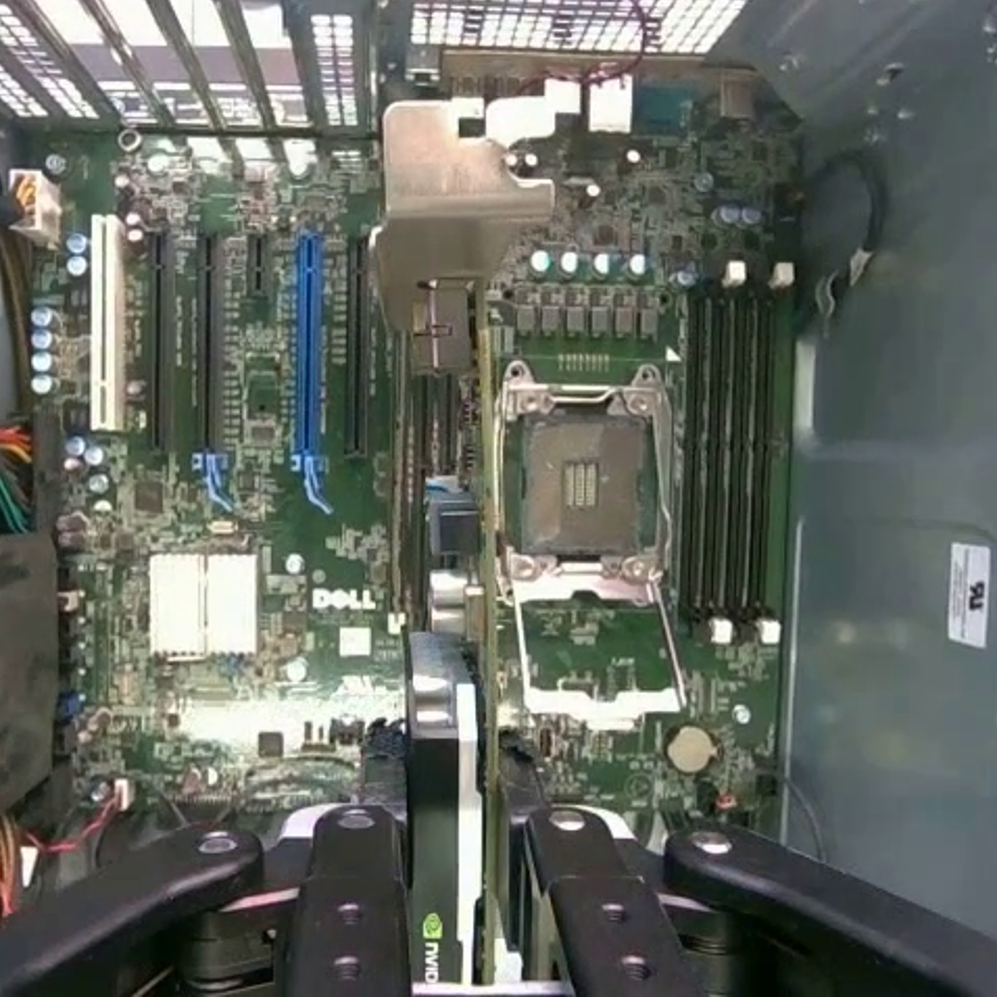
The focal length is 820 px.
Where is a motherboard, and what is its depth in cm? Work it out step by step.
Location: (242, 601)
Edge pixels: (65, 442), (786, 459)
Apparent size = √((786 − 65)² + (459 − 442)²) = 721 px
True size ≈ 30.3 cm
Distance = focal length × true size / apparent size = 820 × 30.3 / 721 = 34.5 cm
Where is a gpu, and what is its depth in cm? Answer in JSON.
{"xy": [449, 708], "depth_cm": 13.6}
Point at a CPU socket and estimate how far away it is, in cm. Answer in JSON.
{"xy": [585, 487], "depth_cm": 34.8}
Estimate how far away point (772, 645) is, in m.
0.355
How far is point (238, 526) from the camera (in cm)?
34.5
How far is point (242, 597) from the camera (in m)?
0.341
